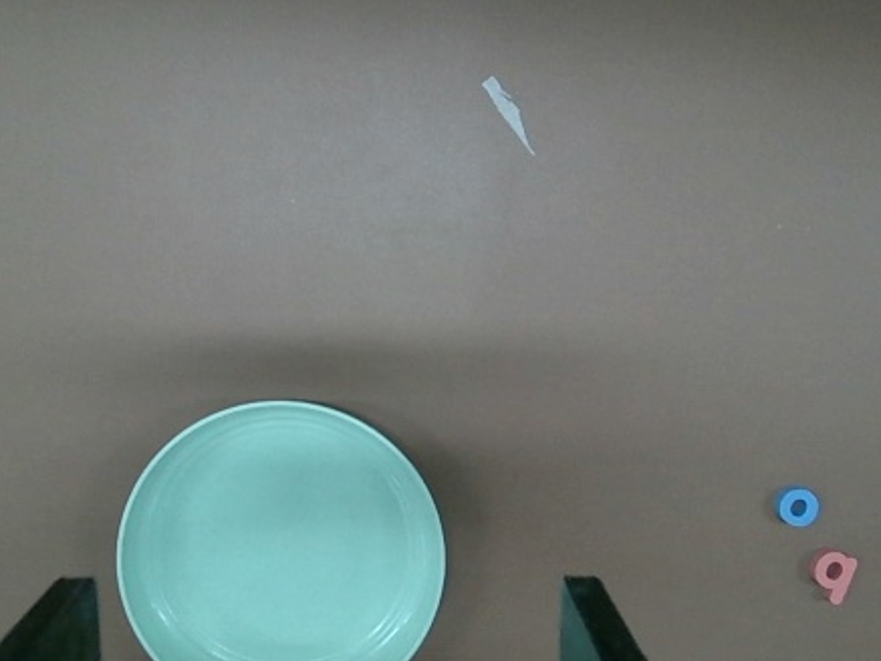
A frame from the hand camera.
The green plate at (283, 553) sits 0.35m from the gripper's fingertips.
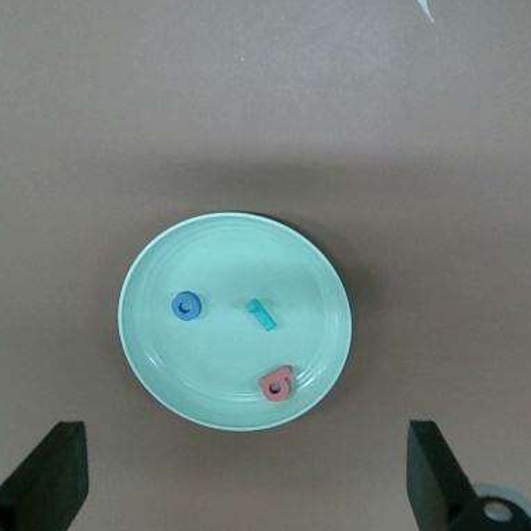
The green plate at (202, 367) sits 0.34m from the gripper's fingertips.
